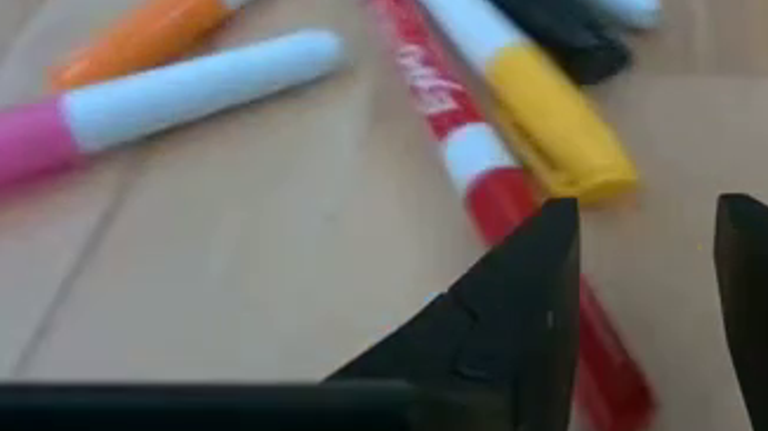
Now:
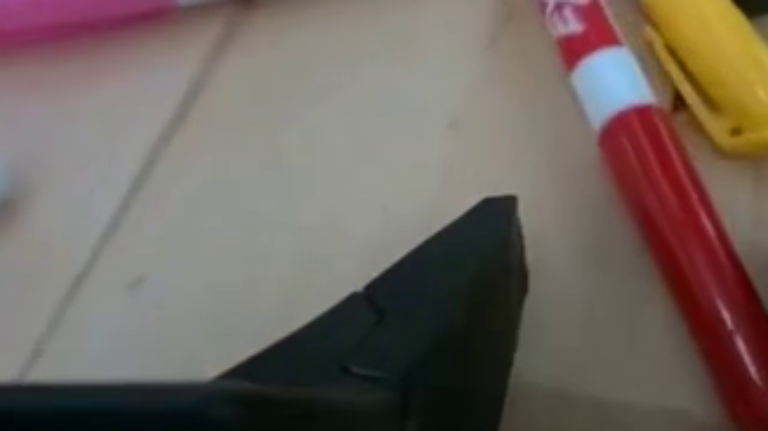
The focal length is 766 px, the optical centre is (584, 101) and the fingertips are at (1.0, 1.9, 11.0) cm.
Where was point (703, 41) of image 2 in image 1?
[538, 109]
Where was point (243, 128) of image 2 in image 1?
[145, 251]
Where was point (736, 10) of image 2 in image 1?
[567, 79]
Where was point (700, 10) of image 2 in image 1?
[535, 84]
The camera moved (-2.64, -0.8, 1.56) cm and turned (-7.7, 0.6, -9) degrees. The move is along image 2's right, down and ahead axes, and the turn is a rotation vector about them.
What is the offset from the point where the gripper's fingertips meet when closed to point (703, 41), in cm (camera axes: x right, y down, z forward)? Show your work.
Same point in image 1: (538, 109)
Lens distortion: small
Without the rotation = (538, 109) rotated by (7.7, -0.6, 9) degrees = (537, -2)
Disparity in x = 537 - 703 = -166 px
Pixels from centre = 537 - 584 = -47 px
Depth = (focal length × move right - pixels from centre × move ahead) / disparity = (766 × (-2.64) - (-47) × 1.56) / (-166) = (-2022.24 - (-73.32)) / (-166) = -1948.92 / (-166) = 11.7 cm
Right of the camera = (x - centre x) × depth / focal length = (703 - 584) × 11.7 / 766 = 1.8 cm
Down from the camera = (y - centre y) × depth / focal length = (41 - 101) × 11.7 / 766 = -0.9 cm
From the fingertips = (right, down, depth) - fingertips = (1.8, -0.9, 11.7) - (1.0, 1.9, 11.0) = (0.8, -2.8, 0.7) cm
Would the fingertips close on that exact spot? no
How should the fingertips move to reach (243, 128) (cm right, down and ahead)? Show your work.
Same point in image 1: (145, 251)
Lens distortion: small
Without the rotation = (145, 251) rotated by (7.7, -0.6, 9) degrees = (129, 77)
Disparity in x = 129 - 243 = -114 px
Pixels from centre = 129 - 584 = -455 px
Depth = (focal length × move right - pixels from centre × move ahead) / disparity = (766 × (-2.64) - (-455) × 1.56) / (-114) = (-2022.24 - (-709.8)) / (-114) = -1312.44 / (-114) = 11.5 cm
Right of the camera = (x - centre x) × depth / focal length = (243 - 584) × 11.5 / 766 = -5.1 cm
Down from the camera = (y - centre y) × depth / focal length = (128 - 101) × 11.5 / 766 = 0.4 cm
From the fingertips = (right, down, depth) - fingertips = (-5.1, 0.4, 11.5) - (1.0, 1.9, 11.0) = (-6.1, -1.5, 0.5) cm
Would the fingertips close on that exact spot? no
